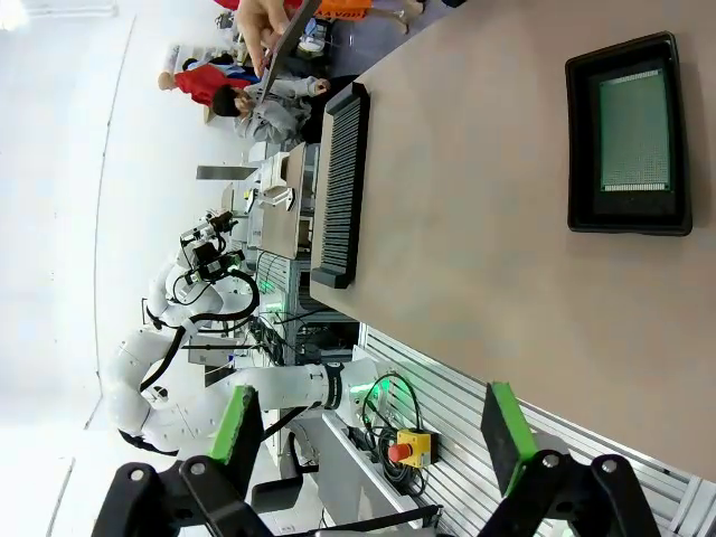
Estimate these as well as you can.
Query: In the actual world, the PCB at (637, 133) is how far from the tray at (581, 147)? (Unit: metres)
Result: Around 0.06 metres, point to point.
Query: Tell me if the PCB at (637, 133) is nearer to the camera than 0.6 metres. (Y/N)
Result: Y
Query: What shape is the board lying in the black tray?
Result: The board is rectangular.
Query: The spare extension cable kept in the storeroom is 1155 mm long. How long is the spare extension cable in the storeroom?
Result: The spare extension cable is 1155 mm long.
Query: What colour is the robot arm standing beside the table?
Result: Mostly white
Query: What is the distance between the camera and the tray at (581, 147)? (Unit: metres)
Result: I'd say 0.35 metres.
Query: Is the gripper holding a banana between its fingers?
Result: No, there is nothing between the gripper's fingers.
